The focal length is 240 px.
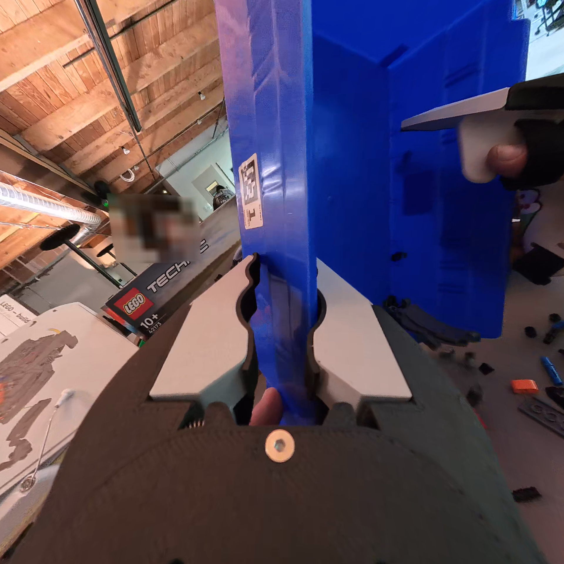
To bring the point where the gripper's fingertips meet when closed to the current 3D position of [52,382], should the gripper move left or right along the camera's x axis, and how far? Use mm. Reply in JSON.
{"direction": "left", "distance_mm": 294}

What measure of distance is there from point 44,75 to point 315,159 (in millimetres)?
4472

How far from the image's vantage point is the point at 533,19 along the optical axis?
3.41 m

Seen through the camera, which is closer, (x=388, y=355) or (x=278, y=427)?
(x=278, y=427)

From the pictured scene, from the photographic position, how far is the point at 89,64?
3.06m

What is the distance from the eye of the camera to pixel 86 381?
0.31m

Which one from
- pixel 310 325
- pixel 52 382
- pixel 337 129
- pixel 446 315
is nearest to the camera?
pixel 310 325

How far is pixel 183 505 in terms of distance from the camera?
0.136 ft

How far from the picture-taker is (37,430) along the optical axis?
26.3 centimetres

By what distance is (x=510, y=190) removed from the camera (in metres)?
0.18

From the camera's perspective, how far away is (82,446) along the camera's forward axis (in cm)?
5.3

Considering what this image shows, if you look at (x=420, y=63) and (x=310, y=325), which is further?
(x=420, y=63)

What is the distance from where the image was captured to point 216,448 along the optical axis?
0.160ft

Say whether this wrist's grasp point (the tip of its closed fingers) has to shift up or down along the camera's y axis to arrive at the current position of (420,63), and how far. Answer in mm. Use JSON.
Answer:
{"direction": "up", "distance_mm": 174}

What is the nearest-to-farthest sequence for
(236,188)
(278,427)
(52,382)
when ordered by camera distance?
(278,427)
(236,188)
(52,382)

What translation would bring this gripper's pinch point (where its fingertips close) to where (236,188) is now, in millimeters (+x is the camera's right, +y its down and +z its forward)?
(-30, -47, 5)

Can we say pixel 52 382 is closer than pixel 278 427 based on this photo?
No

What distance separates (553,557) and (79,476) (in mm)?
246

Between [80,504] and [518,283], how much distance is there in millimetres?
376

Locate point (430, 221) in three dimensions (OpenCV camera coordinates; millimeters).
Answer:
(141, -57, 224)

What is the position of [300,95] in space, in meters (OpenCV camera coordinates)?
(0.007, -0.067, 0.084)

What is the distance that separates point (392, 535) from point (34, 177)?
3674 millimetres

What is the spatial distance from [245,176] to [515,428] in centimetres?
27.1

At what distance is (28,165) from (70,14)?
1.59m

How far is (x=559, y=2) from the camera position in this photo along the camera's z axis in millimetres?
3262

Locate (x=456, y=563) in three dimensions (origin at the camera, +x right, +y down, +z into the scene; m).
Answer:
(0.027, 0.043, 0.036)

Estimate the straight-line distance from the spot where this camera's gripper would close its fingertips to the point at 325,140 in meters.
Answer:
0.12
